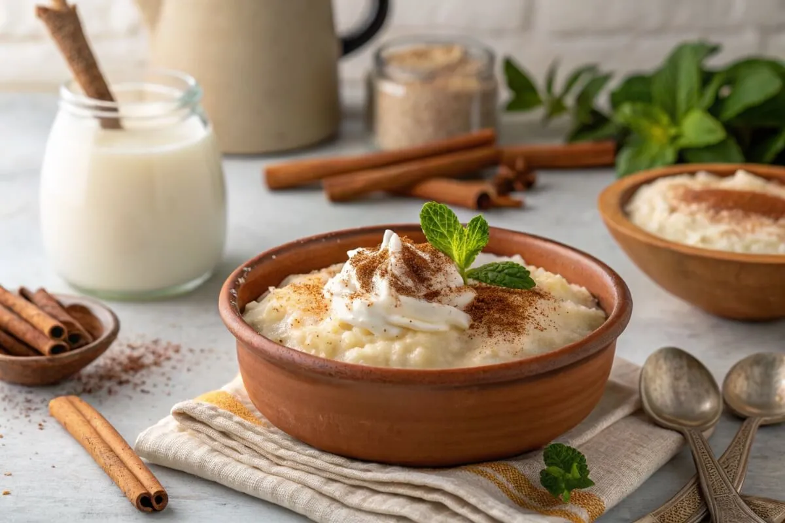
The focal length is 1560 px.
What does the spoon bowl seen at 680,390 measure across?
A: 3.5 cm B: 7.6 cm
A: 3.5 cm
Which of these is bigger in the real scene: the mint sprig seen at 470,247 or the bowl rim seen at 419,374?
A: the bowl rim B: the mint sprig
A: the bowl rim
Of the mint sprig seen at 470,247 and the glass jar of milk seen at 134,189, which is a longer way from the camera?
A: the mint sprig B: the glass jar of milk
B: the glass jar of milk
